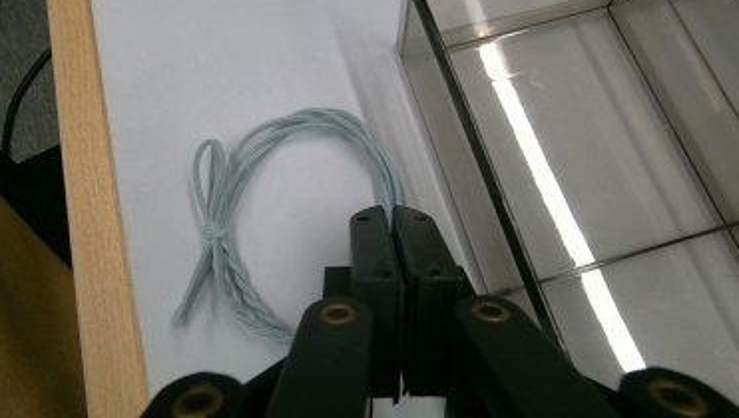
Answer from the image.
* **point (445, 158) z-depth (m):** 0.12
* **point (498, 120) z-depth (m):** 0.13
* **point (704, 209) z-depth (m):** 0.12
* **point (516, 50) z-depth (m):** 0.13
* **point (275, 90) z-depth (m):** 0.12
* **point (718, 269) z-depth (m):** 0.12
